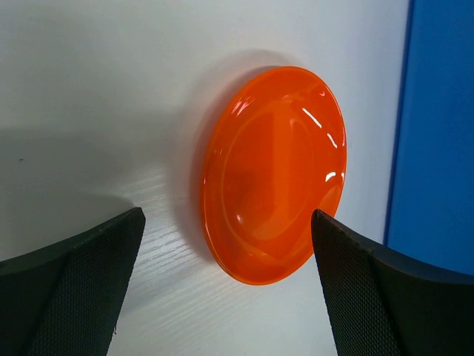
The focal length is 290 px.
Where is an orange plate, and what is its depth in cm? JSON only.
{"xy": [274, 167], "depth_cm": 20.5}
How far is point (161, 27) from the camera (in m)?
0.139
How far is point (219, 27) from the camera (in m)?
0.160
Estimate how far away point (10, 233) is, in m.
0.114
